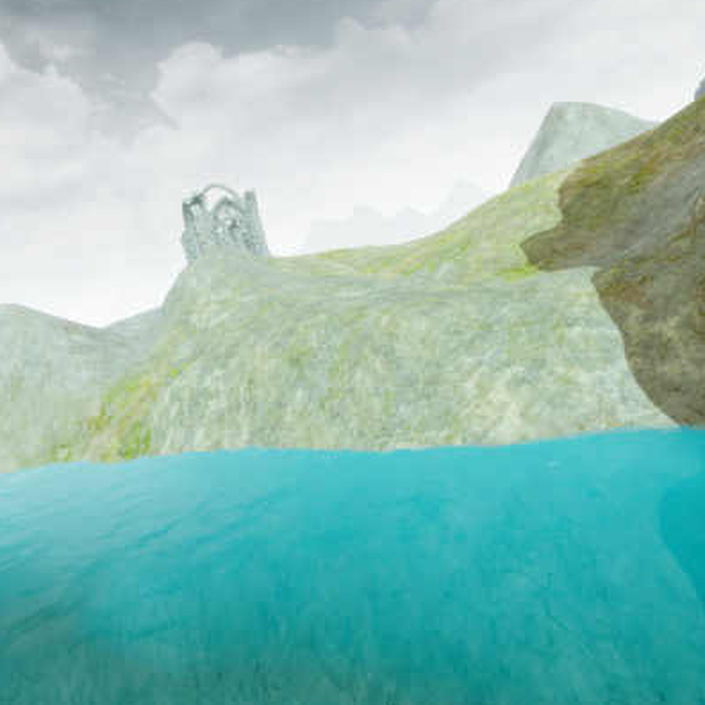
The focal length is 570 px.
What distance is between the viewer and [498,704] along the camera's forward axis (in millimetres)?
12186

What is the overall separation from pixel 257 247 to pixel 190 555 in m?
44.0

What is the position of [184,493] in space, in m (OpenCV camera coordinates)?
(-6.58, 5.52, 21.09)

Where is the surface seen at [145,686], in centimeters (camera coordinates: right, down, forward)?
(-634, 1022, 1580)

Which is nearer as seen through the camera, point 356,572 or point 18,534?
point 356,572

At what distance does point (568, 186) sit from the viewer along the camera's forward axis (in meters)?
28.4

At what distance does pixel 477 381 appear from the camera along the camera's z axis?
58.8 ft

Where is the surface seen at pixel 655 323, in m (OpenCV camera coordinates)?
(8.06, -0.63, 16.84)

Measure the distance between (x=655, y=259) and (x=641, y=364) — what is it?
3.78 metres

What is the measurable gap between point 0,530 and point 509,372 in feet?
73.5

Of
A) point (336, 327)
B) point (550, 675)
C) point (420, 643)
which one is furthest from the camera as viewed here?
point (336, 327)

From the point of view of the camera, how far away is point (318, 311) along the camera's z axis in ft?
77.9

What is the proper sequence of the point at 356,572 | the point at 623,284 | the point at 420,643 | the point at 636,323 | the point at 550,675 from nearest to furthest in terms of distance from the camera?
the point at 550,675 < the point at 420,643 < the point at 356,572 < the point at 636,323 < the point at 623,284

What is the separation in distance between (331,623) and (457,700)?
370cm

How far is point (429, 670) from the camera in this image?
517 inches

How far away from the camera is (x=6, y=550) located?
887 inches

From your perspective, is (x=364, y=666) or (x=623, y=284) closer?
(x=364, y=666)

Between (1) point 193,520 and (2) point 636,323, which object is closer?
(2) point 636,323

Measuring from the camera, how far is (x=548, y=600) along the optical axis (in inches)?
501

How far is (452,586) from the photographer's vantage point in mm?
13672

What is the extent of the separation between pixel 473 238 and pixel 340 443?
1503 centimetres

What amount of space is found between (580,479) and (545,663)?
4.48 metres

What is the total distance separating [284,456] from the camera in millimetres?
19679
